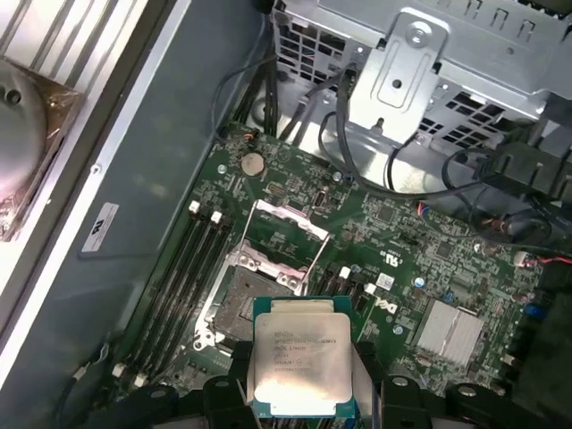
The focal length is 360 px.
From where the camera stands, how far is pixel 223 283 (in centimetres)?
30.3

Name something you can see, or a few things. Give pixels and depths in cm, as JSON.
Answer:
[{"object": "motherboard", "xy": [420, 259], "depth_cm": 30.3}]

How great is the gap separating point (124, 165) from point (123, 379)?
20.9 cm

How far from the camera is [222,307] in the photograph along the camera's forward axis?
0.301 meters

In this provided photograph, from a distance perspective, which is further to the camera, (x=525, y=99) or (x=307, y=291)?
(x=307, y=291)

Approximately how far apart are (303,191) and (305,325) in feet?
0.538

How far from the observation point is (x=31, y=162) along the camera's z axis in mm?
322

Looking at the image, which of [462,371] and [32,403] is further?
[462,371]

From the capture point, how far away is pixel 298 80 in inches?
12.99

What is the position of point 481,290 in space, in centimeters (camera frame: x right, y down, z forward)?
(16.8, 6.1, 29.9)

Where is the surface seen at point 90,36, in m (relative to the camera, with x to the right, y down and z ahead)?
(-0.193, -0.182, 0.350)

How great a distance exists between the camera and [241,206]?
1.015 feet

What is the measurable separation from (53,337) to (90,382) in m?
0.105

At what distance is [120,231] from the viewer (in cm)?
22.1

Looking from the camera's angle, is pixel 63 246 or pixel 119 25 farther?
pixel 119 25

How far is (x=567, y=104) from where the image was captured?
224 mm

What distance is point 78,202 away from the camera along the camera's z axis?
0.161 meters

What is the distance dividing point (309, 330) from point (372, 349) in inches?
1.22
